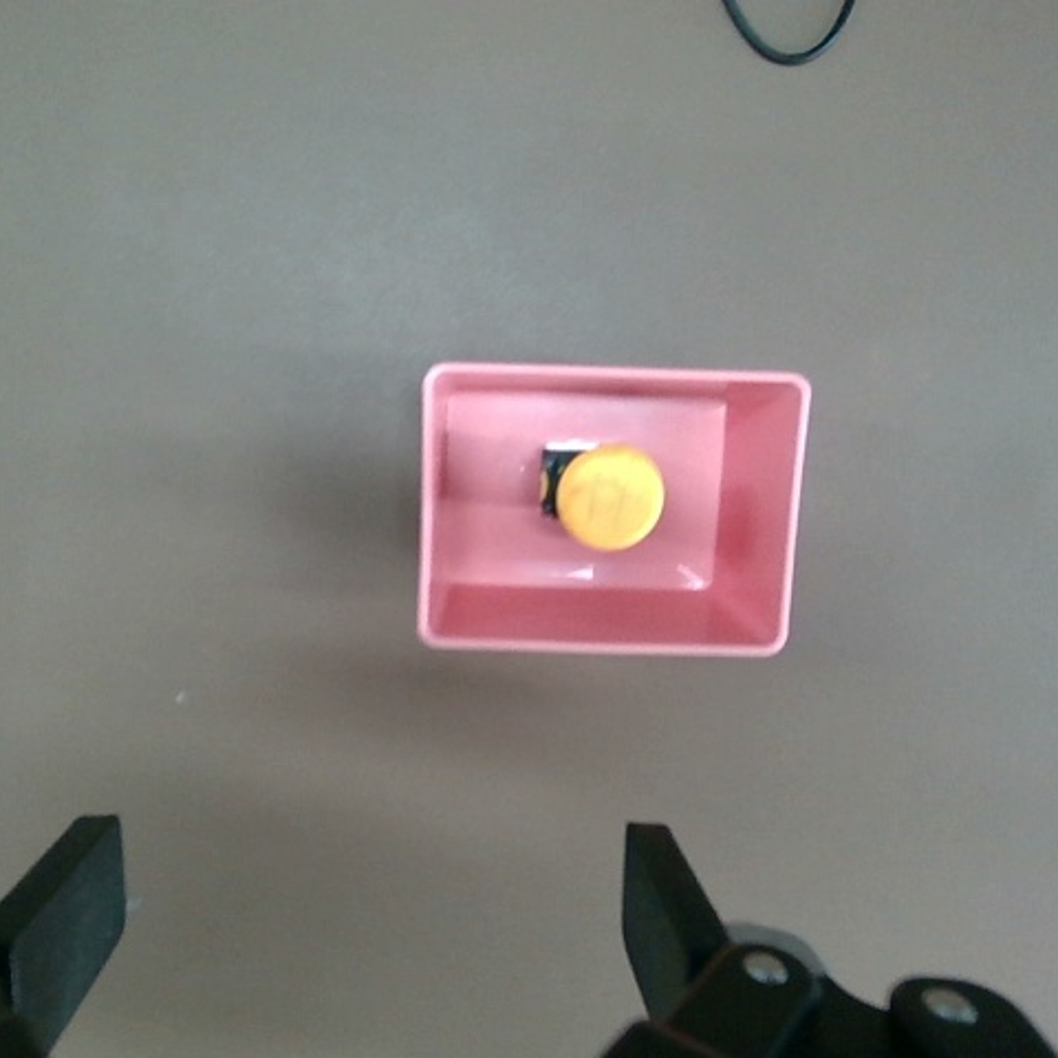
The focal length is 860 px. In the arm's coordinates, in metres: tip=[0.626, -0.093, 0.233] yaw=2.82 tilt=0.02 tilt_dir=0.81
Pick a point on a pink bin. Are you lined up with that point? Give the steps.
Pink bin: at (508, 583)
Going straight down, the gripper lands at: (415, 589)
Offset right in the image: about 0.043 m
Offset up in the image: about 0.003 m
Image right, in the arm's axes = (cos(yaw), sin(yaw)) = (cos(2.82), sin(2.82)) = (-0.949, 0.316)
Image up, in the arm's axes = (-sin(yaw), cos(yaw)) = (-0.316, -0.949)
Move = offset right * image right + offset up * image up = 0.043 * (-0.949, 0.316) + 0.003 * (-0.316, -0.949) = (-0.042, 0.011) m
Goal = tip + move = (0.626, -0.093) + (-0.042, 0.011) = (0.584, -0.082) m
Distance to move = sqrt((-0.042)^2 + 0.011^2) = 0.043 m
Lined up (within 0.02 m)? 0.043 >= 0.02, so no
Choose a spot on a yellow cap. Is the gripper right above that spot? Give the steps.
Yellow cap: at (611, 494)
Going straight down, the gripper lands at: (415, 589)
Offset right in the image: about 0.075 m
Offset up in the image: about 0.051 m
Image right, in the arm's axes = (cos(yaw), sin(yaw)) = (cos(2.82), sin(2.82)) = (-0.949, 0.316)
Image up, in the arm's axes = (-sin(yaw), cos(yaw)) = (-0.316, -0.949)
Move = offset right * image right + offset up * image up = 0.075 * (-0.949, 0.316) + 0.051 * (-0.316, -0.949) = (-0.087, -0.025) m
Goal = tip + move = (0.626, -0.093) + (-0.087, -0.025) = (0.539, -0.118) m
Distance to move = sqrt((-0.087)^2 + (-0.025)^2) = 0.091 m
Lined up (within 0.02 m)? 0.091 >= 0.02, so no
